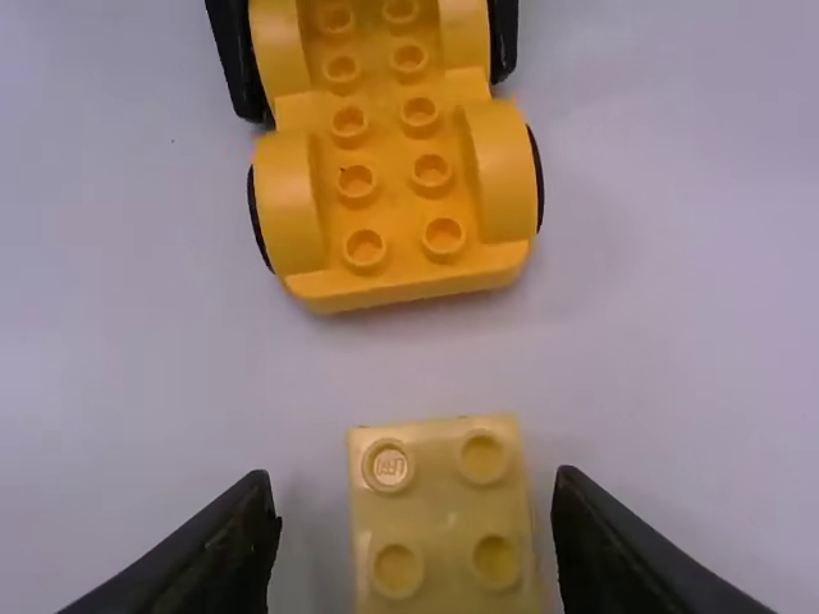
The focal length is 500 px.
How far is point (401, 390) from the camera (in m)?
0.116
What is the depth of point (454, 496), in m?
0.090
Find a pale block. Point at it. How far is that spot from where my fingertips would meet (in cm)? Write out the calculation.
Where the fingertips would meet: pixel (414, 496), depth ≈ 9.5 cm
Pale block: pixel (438, 493), depth ≈ 9.0 cm
Forward = object depth - fingertip depth = 9.0 - 9.5 = -0.5 cm
Right of the fingertips ≈ 0.4 cm
Down from the fingertips ≈ -0.2 cm
Total distance = √(forward² + right² + down²) = √((-0.5)² + 0.4² + (-0.2)²) = 0.7 cm
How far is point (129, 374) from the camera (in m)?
0.121
